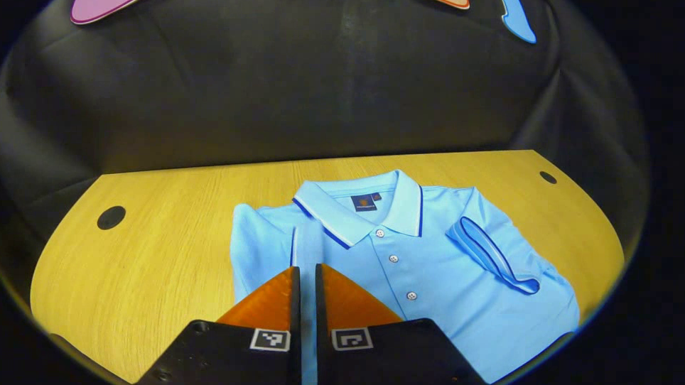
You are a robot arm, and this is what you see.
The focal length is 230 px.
Which of these two is further from the camera: the wooden table at pixel [160, 250], the spot at [339, 175]?
spot at [339, 175]

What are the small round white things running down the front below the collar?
Shirt buttons.

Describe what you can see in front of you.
A light blue garment with a collar and buttons is lying on a wooden surface, with part of it between my two gripper fingers. Behind the surface is a dark backdrop with a few colourful shapes at the top. The surface also has dark round spots near its left and right sides.

Which one's nearer, the spot at [293, 338] or the light blue polo shirt at pixel [423, 271]?
spot at [293, 338]

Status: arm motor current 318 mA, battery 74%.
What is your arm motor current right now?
My arm motor current is 318 mA.

Estimate how far the wooden table at pixel [160, 250] lies from the light blue polo shirt at pixel [423, 271] in the physical scene. Measure in mm.
264

Where along the depth axis is the spot at [457, 166], counting from the camera in mm?
380

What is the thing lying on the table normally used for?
It is normally worn as clothing on the upper body.

